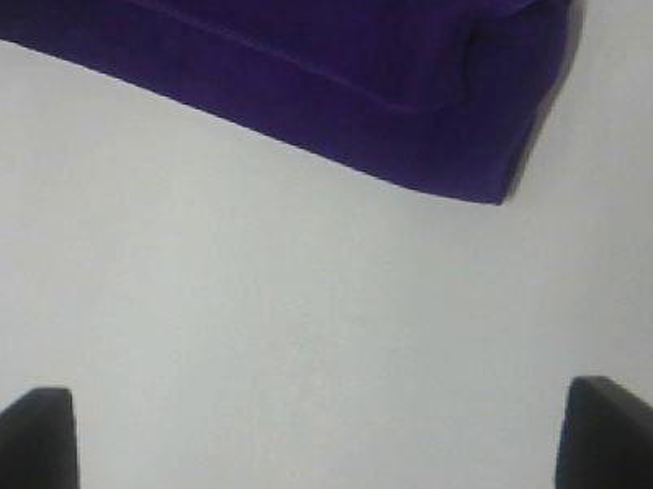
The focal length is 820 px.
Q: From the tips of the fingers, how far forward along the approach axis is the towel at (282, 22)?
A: 276mm
